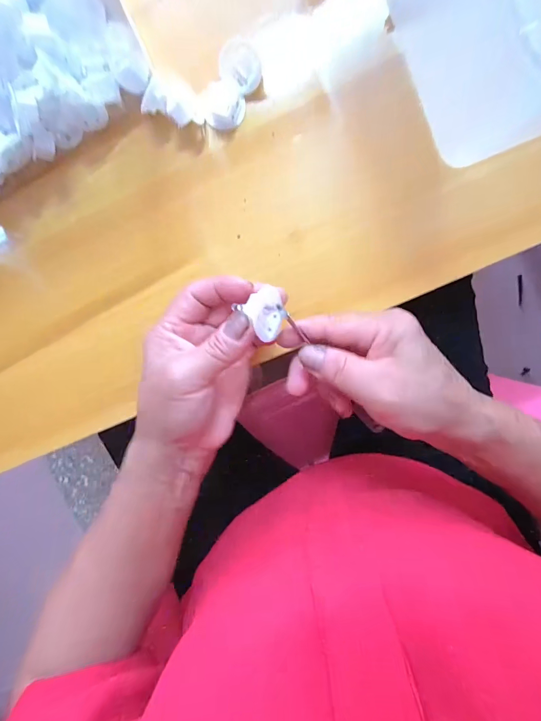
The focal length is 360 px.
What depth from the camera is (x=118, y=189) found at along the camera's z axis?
300 millimetres

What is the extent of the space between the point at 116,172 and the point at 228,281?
6.61 inches

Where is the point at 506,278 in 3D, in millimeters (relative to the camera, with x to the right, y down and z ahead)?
(487, -169, 738)

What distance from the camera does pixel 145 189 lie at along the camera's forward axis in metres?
0.299

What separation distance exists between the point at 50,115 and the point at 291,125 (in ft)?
0.606

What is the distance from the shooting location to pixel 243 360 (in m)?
0.259

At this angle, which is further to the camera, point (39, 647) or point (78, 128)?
point (78, 128)

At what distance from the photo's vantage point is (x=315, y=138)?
0.280 m

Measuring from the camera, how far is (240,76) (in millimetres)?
271

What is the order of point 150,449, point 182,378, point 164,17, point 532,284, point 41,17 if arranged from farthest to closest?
point 532,284, point 164,17, point 41,17, point 150,449, point 182,378

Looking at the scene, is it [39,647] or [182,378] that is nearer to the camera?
[182,378]

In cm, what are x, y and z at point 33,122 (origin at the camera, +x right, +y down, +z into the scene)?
(-17.5, -17.5, 26.3)

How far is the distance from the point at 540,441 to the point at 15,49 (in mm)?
434

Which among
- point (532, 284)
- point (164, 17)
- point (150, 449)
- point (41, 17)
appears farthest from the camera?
point (532, 284)

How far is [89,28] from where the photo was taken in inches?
10.76

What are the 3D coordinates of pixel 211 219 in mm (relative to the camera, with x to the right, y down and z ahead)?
(-49, -116, 294)

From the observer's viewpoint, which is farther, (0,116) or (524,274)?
(524,274)

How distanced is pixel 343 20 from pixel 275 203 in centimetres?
15.2

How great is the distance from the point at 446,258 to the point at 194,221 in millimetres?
203

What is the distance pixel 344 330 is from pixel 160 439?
0.132 metres

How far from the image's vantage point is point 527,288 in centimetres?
71.8

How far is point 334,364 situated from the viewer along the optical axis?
0.699 feet

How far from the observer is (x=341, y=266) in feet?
0.945
